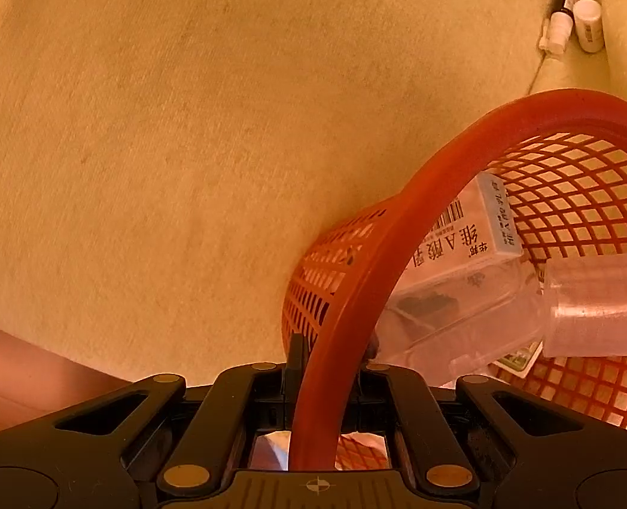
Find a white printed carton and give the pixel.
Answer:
[474, 232]

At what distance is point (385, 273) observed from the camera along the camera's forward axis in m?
0.091

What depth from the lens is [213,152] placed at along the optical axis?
25.7 centimetres

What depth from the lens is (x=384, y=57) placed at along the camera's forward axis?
11.10 inches

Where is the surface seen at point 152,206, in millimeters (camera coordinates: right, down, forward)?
(-95, -28, 250)

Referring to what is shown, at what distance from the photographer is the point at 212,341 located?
28.1 cm

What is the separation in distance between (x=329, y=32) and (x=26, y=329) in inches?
11.04

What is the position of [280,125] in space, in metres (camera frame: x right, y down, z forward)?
(-0.021, -0.080, 0.268)

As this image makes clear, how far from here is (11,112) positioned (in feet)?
0.697

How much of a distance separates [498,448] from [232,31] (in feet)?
0.857

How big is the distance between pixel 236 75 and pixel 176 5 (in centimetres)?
6.0

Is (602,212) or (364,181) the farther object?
(364,181)

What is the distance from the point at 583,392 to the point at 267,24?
28.7 cm

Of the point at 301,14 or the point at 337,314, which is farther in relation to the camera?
the point at 301,14

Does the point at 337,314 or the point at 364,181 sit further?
the point at 364,181

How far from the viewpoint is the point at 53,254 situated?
0.238 meters

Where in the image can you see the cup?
[620, 301]

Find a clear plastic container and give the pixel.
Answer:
(443, 316)

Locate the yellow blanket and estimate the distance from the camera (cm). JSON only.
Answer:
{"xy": [197, 66], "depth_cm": 24.4}

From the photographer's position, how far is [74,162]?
0.231 metres

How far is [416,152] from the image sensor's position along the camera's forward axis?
30.6cm
